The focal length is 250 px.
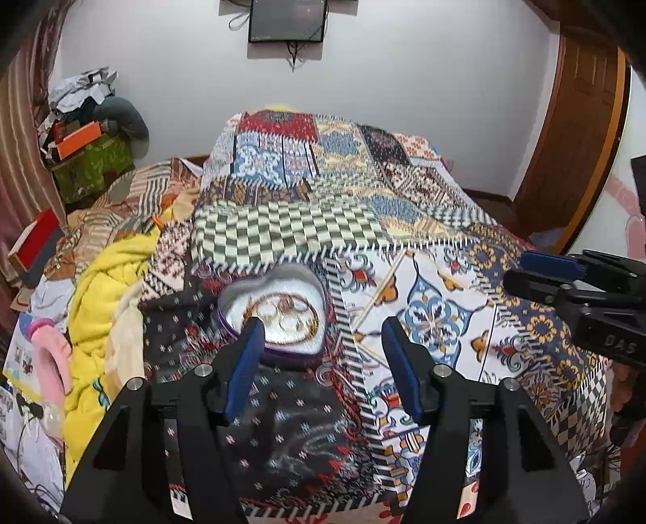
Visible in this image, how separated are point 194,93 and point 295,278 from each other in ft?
4.839

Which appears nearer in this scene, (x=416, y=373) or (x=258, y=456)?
(x=416, y=373)

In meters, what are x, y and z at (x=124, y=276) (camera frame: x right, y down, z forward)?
(-0.325, 0.027, 0.309)

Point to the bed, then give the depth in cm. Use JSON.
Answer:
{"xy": [443, 289], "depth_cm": 27.2}

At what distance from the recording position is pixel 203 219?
0.987ft

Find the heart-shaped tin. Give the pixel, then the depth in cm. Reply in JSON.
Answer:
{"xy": [275, 289], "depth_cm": 23.5}

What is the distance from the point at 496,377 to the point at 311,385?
18.6 cm

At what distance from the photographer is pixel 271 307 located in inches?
8.57

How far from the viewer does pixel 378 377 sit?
0.204 meters

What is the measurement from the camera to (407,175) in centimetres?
65.9

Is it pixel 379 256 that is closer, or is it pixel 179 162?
pixel 379 256

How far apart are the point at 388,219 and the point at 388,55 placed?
53.64 inches

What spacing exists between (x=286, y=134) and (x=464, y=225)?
1.730 feet

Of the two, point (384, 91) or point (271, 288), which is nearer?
point (271, 288)

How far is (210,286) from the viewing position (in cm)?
23.4

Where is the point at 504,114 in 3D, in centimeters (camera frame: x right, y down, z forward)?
(139.9, -113.2, 129.4)

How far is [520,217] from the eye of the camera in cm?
167.6

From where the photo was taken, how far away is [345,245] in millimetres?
288

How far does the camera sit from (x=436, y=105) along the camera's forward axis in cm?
128.6
